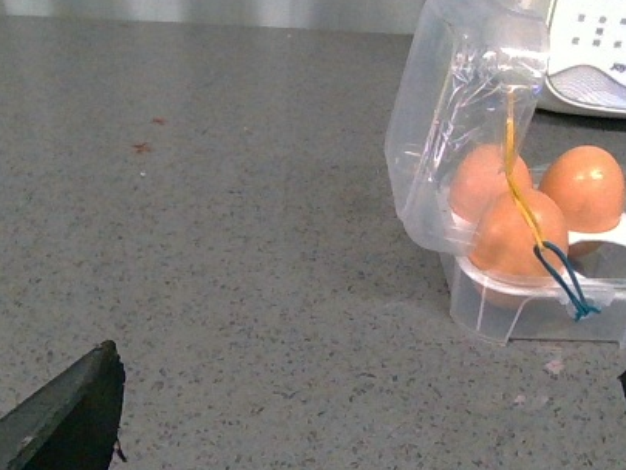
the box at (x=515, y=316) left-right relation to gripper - Right
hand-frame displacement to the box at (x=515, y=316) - 7.6 cm to the right / 9.4 cm down / 13.5 cm forward
